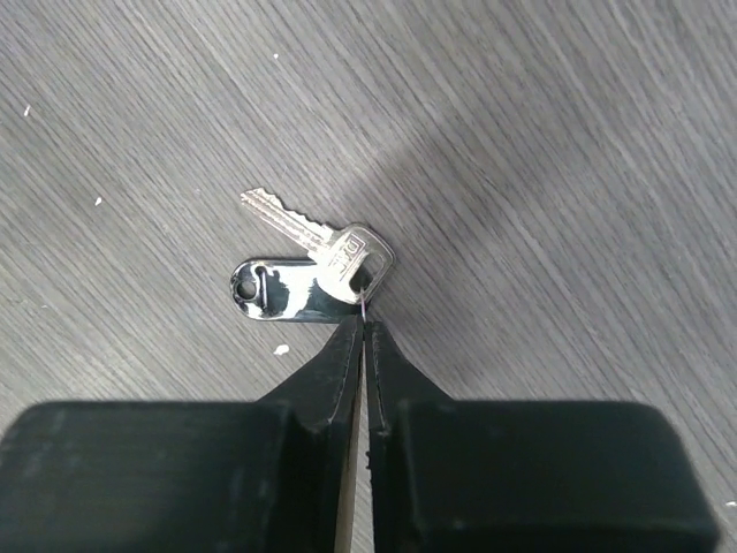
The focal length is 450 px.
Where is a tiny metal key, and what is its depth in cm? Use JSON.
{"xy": [339, 252], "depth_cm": 14.8}
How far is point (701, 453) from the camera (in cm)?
15.7
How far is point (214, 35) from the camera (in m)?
0.132
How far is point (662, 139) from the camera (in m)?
0.128
